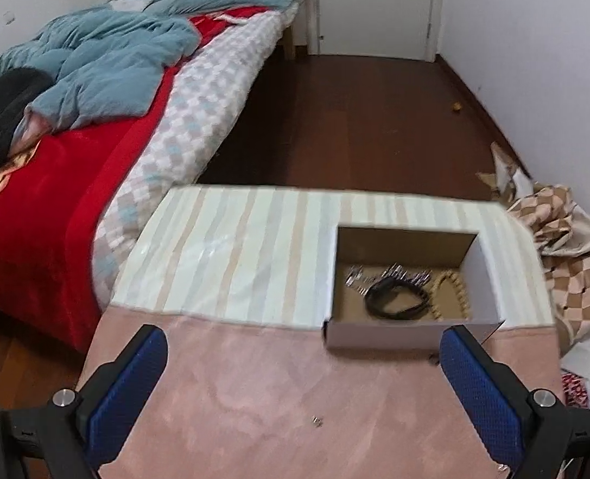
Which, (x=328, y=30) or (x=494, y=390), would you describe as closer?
(x=494, y=390)

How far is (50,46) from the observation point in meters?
0.783

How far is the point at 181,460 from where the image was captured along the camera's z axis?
268mm

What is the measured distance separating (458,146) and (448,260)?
1.187m

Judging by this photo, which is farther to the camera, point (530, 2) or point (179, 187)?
point (530, 2)

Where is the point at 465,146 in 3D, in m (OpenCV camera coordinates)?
(0.787, -0.426, 1.347)

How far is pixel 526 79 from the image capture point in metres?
1.005

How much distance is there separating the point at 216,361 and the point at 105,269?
0.226m

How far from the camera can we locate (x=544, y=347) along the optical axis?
314 millimetres

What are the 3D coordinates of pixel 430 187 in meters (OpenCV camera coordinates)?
(0.510, -0.194, 1.170)

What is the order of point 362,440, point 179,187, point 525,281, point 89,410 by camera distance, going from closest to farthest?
point 89,410 < point 362,440 < point 525,281 < point 179,187

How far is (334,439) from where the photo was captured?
0.928 feet

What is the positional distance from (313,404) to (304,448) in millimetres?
48

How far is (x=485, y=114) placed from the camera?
143.3cm

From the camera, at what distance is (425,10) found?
1.768 meters

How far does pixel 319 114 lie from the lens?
154.1cm

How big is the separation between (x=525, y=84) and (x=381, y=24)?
50.64 inches

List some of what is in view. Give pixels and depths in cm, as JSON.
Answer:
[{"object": "desk", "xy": [240, 253], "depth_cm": 43.8}, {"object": "bed", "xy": [44, 187], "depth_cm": 46.6}, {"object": "pink cloth", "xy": [256, 432], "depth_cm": 29.1}]
